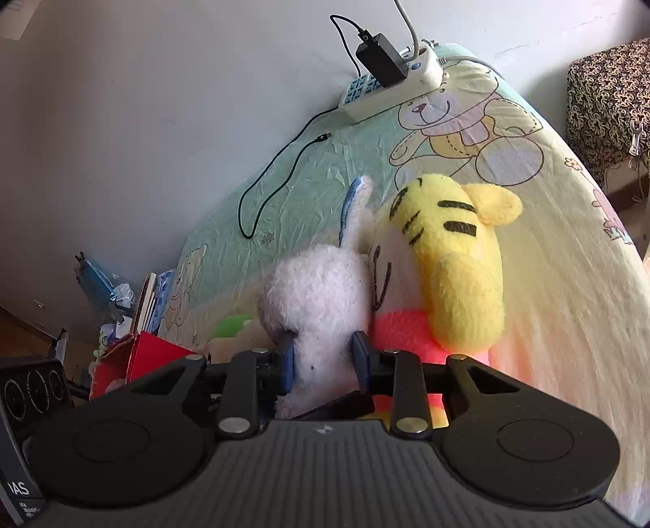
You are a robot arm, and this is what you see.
What distance separates the red box at 150,353 from the camera?
1. 94.4 cm 2. 27.0 cm 3. 50.5 cm
Answer:
2. 27.0 cm
How far is the yellow tiger plush at 451,260 from me, looking through this camera?
1. 12.4 cm 2. 2.4 cm 3. 7.2 cm 4. 4.2 cm
Answer:
1. 12.4 cm
Estimate the distance that separates the yellow tiger plush at 451,260 and pixel 356,146.
1. 13.8 cm 2. 32.3 cm 3. 49.4 cm 4. 21.1 cm
Answer:
2. 32.3 cm
